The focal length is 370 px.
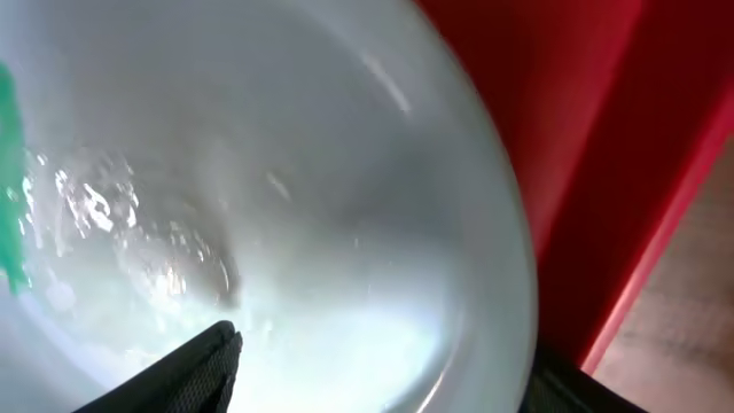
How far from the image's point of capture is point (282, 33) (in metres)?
0.082

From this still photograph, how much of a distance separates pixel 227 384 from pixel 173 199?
0.052 m

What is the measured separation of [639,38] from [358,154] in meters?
0.061

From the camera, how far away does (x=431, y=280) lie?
0.095 m

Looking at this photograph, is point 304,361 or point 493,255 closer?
point 493,255

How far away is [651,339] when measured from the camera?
0.092 m

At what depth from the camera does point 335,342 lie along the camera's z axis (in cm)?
10.7

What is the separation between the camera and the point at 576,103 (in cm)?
7.8

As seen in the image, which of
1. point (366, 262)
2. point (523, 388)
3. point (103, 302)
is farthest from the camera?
point (103, 302)

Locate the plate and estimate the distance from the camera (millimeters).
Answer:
(287, 230), 101 millimeters

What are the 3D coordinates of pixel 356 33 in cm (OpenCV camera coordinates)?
(-0.2, -3.6, 7.9)

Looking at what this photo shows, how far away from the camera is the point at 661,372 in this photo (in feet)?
0.312

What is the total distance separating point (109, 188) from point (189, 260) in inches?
1.22

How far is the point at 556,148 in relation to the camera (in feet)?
0.265

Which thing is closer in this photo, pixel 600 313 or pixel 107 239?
pixel 600 313

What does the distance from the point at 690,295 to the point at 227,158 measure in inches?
4.63

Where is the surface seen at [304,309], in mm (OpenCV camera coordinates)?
(-17, 30, 106)

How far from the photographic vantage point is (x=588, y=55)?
0.245ft
